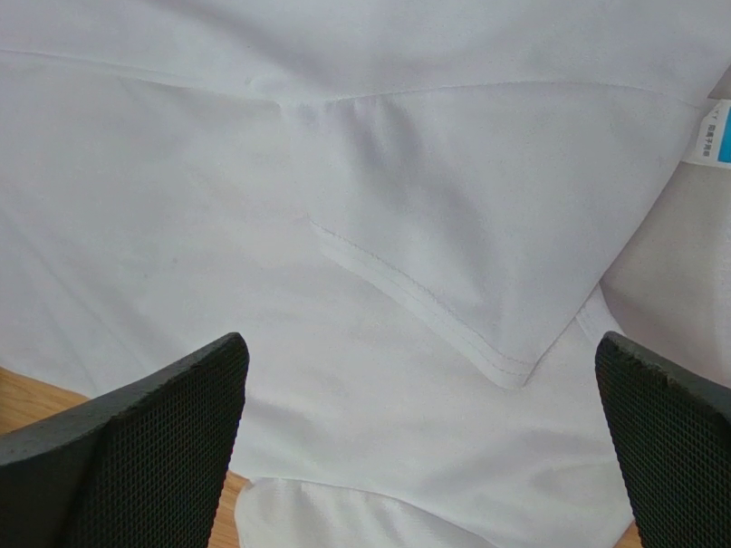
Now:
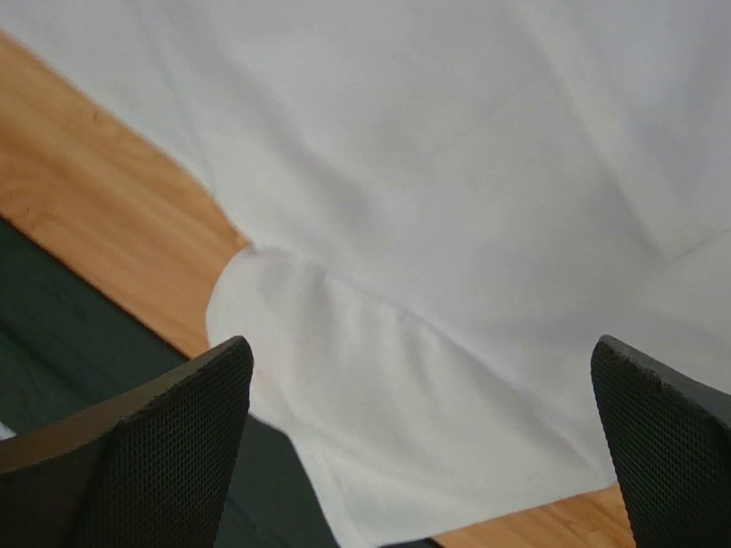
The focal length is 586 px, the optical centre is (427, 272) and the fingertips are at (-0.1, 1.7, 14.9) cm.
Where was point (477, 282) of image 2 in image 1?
[402, 452]
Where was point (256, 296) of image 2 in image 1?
[260, 519]
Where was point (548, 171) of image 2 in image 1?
[406, 355]
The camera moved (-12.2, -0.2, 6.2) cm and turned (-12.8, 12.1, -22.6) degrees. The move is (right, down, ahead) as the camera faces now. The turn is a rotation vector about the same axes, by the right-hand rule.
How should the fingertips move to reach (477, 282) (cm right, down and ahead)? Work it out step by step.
Same point in image 1: (402, 452)
Lens distortion: small
With the camera's turn undone = (402, 452) rotated by (12.8, -12.1, 22.6) degrees = (238, 276)
Parallax in x = 238 - 477 = -239 px
Pixels from centre = 238 - 427 = -189 px
Depth = (focal length · move right - pixels from centre · move ahead) / parallax = (586 · (-12.2) - (-189) · 6.2) / (-239) = (-7149.2 - (-1171.8)) / (-239) = -5977.4 / (-239) = 25.0 cm
Right of the camera = (x - centre x) · depth / focal length = (477 - 427) · 25.0 / 586 = 2.1 cm
Down from the camera = (y - centre y) · depth / focal length = (282 - 272) · 25.0 / 586 = 0.4 cm
From the fingertips = (right, down, depth) - fingertips = (2.1, 0.4, 25.0) - (-0.1, 1.7, 14.9) = (2.2, -1.3, 10.1) cm
Is that point where the fingertips would close? no
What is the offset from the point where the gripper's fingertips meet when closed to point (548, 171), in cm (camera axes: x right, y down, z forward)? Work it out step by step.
Same point in image 1: (406, 355)
Lens distortion: small
With the camera's turn undone = (406, 355) rotated by (12.8, -12.1, 22.6) degrees = (277, 187)
Parallax in x = 277 - 548 = -271 px
Pixels from centre = 277 - 427 = -150 px
Depth = (focal length · move right - pixels from centre · move ahead) / parallax = (586 · (-12.2) - (-150) · 6.2) / (-271) = (-7149.2 - (-930)) / (-271) = -6219.2 / (-271) = 22.9 cm
Right of the camera = (x - centre x) · depth / focal length = (548 - 427) · 22.9 / 586 = 4.7 cm
Down from the camera = (y - centre y) · depth / focal length = (171 - 272) · 22.9 / 586 = -3.9 cm
From the fingertips = (right, down, depth) - fingertips = (4.7, -3.9, 22.9) - (-0.1, 1.7, 14.9) = (4.8, -5.6, 8.0) cm
Is that point where the fingertips would close? no
